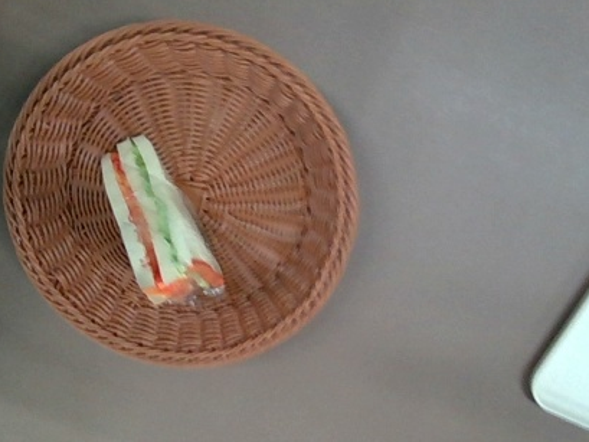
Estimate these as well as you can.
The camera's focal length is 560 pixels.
Question: Determine whether the spot at pixel 543,239 or the spot at pixel 187,221 is closer to the camera.
Answer: The spot at pixel 187,221

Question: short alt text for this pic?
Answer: Wrapped sandwich in a round wicker basket

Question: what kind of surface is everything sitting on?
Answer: It's a plain, smooth grey surface.

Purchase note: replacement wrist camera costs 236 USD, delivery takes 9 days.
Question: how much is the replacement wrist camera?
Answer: The replacement wrist camera costs 236 USD.

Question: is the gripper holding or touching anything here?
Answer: No, nothing visible in a gripper

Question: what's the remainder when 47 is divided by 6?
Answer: 5

Question: In this picture, how far from the camera is the sandwich located at 162,221?
Answer: About 42.2 cm

